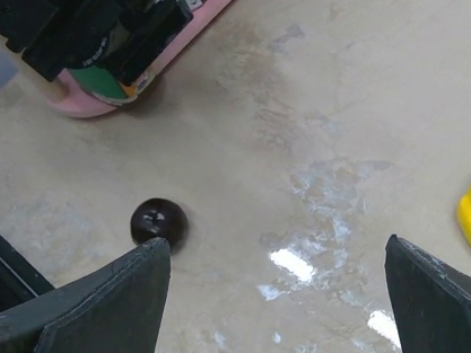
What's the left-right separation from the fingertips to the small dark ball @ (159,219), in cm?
Left by 12.6 centimetres.

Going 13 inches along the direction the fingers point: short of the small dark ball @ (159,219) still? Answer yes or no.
No.

